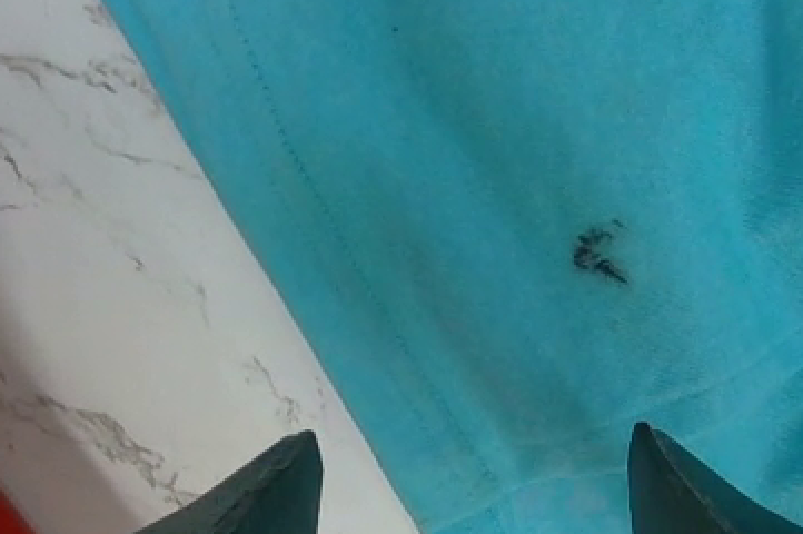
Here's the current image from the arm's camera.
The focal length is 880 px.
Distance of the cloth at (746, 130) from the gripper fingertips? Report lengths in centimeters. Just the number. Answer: 7.6
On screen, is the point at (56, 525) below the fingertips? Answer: yes
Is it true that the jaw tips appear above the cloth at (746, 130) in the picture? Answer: no
